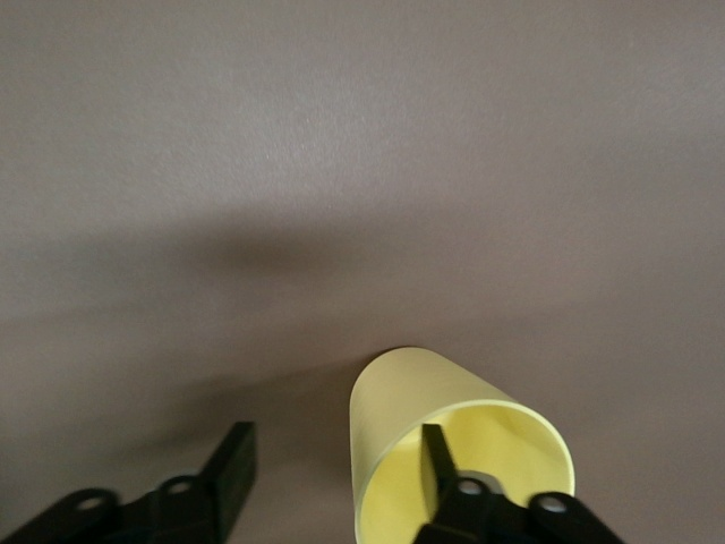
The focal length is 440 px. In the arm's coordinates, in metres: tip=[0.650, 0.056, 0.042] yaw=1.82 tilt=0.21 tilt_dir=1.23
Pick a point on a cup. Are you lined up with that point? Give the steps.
Cup: at (419, 398)
Where the gripper would land: (325, 379)
Offset right in the image ≈ 0.028 m
Offset up in the image ≈ 0.020 m, ignoring height (the point only appears below the landing spot because of the viewpoint)
Image right, in the arm's axes = (cos(yaw), sin(yaw)) = (cos(1.82), sin(1.82)) = (-0.247, 0.969)
Image up, in the arm's axes = (-sin(yaw), cos(yaw)) = (-0.969, -0.247)
Move = offset right × image right + offset up × image up = 0.028 × (-0.247, 0.969) + 0.020 × (-0.969, -0.247) = (-0.026, 0.022) m
Target = tip + move = (0.650, 0.056) + (-0.026, 0.022) = (0.624, 0.078) m
Distance to move = √((-0.026)² + 0.022²) = 0.034 m
Lined up (within 0.02 m)? 0.034 ≥ 0.02, so no
